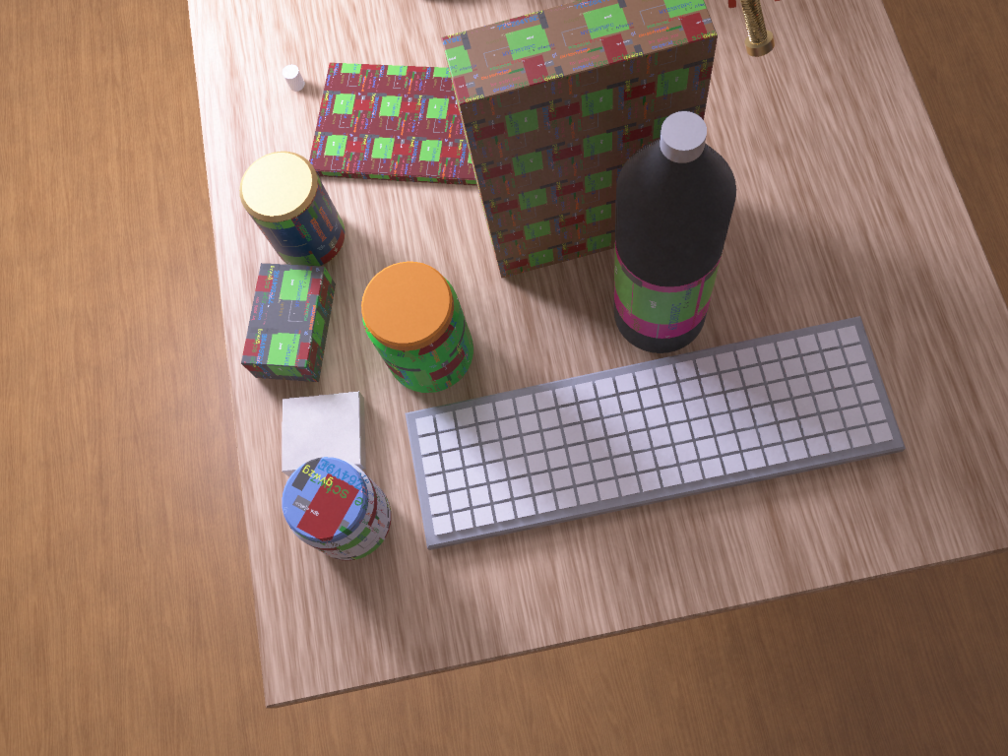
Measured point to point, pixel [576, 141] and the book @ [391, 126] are 318 mm apart.
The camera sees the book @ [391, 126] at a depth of 1028 mm.
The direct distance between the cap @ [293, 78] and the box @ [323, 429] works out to 394 mm.
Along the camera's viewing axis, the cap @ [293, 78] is 1047 mm out.
